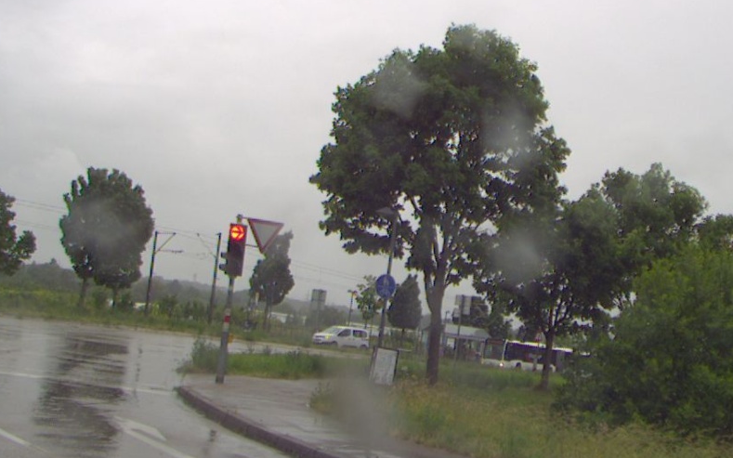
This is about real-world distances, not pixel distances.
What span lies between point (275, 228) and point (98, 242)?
40736mm

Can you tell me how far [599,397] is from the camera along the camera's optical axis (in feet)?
68.8

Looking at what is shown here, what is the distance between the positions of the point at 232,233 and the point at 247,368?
505 cm

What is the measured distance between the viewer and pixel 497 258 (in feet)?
87.6

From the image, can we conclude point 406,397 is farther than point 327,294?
No

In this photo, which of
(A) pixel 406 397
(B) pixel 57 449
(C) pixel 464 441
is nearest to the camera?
(B) pixel 57 449

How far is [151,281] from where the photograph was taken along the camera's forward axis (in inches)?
3020

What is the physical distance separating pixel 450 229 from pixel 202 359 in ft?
26.0

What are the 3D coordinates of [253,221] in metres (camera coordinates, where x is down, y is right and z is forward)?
(-0.13, -2.51, 20.95)

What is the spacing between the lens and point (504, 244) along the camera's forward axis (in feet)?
88.0

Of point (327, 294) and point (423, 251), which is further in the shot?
point (327, 294)

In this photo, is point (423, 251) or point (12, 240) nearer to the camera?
point (423, 251)

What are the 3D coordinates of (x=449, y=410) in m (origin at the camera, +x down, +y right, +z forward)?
(2.96, 1.42, 15.34)

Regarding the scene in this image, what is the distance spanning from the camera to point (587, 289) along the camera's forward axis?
3308 centimetres

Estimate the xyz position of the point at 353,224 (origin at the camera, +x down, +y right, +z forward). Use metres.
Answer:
(-0.11, -0.33, 27.55)

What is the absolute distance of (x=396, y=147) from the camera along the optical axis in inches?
957

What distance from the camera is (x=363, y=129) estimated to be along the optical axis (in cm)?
2368

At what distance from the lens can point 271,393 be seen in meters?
19.1

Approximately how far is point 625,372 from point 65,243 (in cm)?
4564

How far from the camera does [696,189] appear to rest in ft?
124

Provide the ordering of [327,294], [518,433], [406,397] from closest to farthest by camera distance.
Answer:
[518,433], [406,397], [327,294]

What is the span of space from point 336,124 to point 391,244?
370 cm

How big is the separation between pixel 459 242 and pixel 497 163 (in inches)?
93.9
